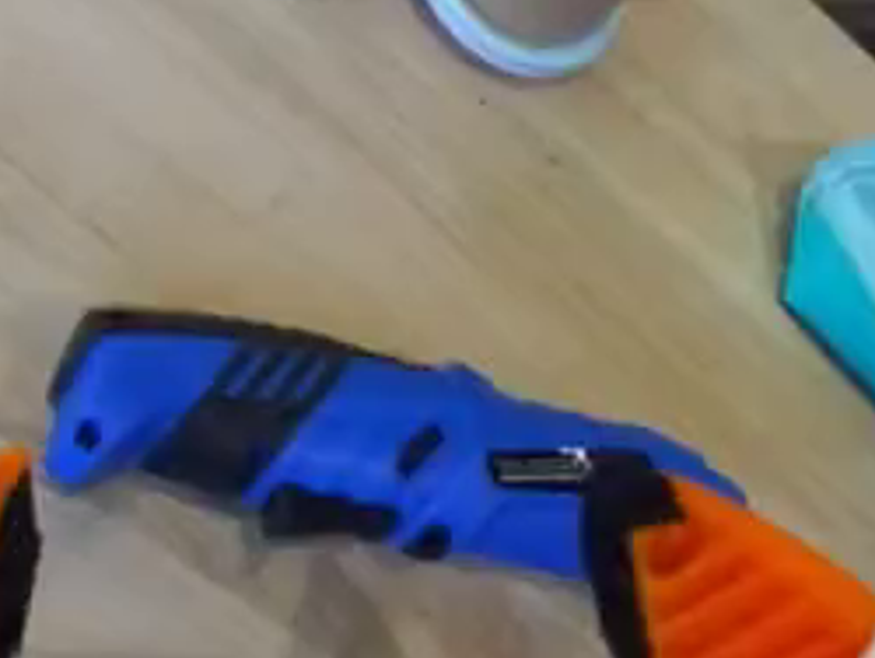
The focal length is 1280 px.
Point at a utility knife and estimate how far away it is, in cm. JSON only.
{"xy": [355, 456], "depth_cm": 29.5}
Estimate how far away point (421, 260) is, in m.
0.377
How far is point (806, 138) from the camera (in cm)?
46.1
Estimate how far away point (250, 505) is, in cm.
30.6
